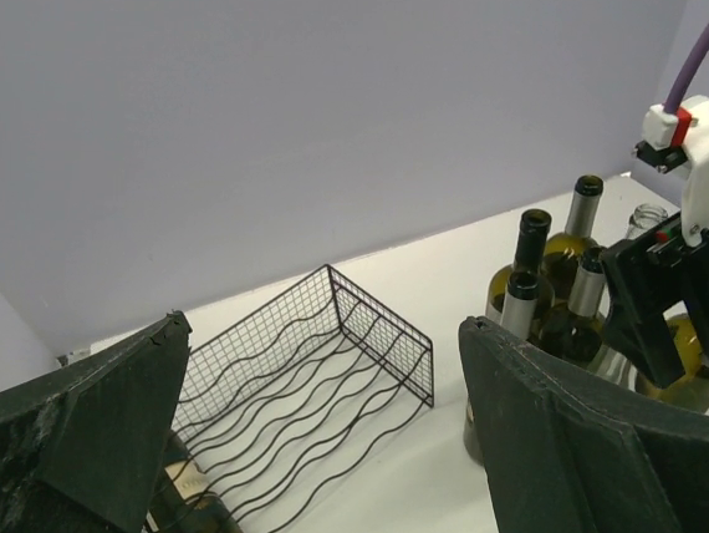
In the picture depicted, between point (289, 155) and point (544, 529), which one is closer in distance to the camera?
point (544, 529)

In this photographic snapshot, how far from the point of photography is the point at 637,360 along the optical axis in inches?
13.43

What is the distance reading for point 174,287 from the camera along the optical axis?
829 mm

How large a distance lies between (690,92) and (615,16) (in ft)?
0.704

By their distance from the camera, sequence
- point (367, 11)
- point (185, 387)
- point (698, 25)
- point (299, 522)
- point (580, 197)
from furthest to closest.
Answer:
point (698, 25)
point (185, 387)
point (367, 11)
point (299, 522)
point (580, 197)

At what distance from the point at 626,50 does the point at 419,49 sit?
40.6 cm

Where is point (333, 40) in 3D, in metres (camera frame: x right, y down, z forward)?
(-0.029, -0.312, 0.669)

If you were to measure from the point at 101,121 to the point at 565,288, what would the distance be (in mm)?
627

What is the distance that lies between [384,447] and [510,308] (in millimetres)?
295

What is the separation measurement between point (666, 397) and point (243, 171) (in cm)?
61.7

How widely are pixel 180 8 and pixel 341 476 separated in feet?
2.001

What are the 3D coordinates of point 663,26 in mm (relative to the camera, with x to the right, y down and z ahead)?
(538, -417, 847)

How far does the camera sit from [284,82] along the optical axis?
0.682 meters

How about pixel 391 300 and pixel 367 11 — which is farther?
pixel 391 300

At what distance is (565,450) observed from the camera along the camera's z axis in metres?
0.081

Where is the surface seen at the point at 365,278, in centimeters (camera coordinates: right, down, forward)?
(1.9, 2.1, 88.1)

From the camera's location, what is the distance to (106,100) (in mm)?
616

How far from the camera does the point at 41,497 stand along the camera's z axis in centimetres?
7.6

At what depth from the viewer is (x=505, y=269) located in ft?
1.847

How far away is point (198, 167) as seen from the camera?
0.714 metres

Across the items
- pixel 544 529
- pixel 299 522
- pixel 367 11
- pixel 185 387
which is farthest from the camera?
pixel 185 387

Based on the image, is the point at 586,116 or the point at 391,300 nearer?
the point at 391,300

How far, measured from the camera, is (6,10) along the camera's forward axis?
526 mm
